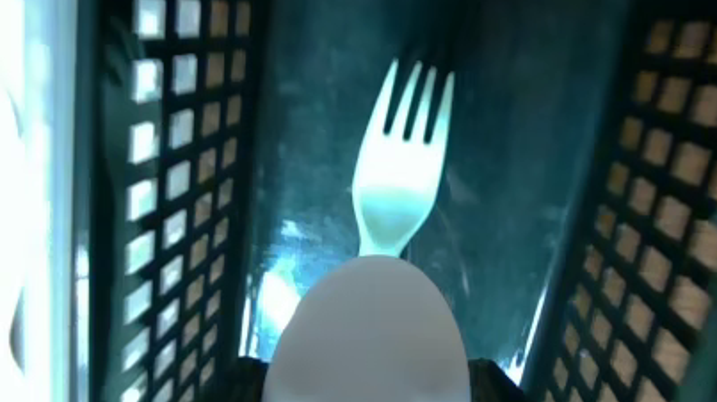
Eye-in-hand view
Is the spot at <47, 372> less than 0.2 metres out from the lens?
yes
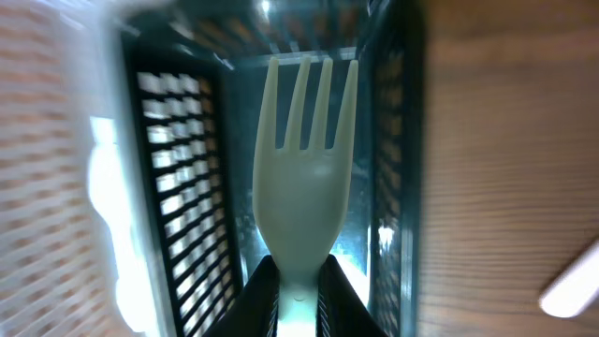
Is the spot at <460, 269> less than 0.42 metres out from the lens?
yes
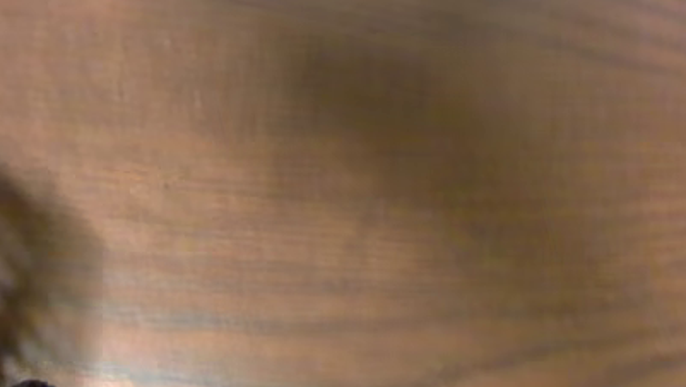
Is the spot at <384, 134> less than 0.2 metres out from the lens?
no
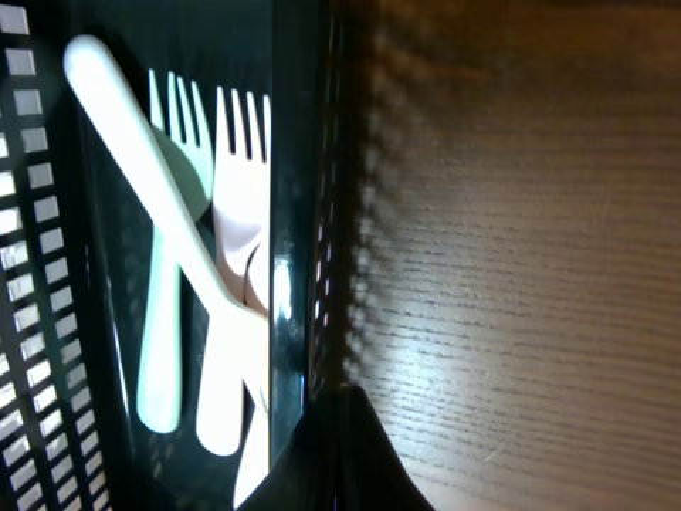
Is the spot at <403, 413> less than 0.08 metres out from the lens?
no
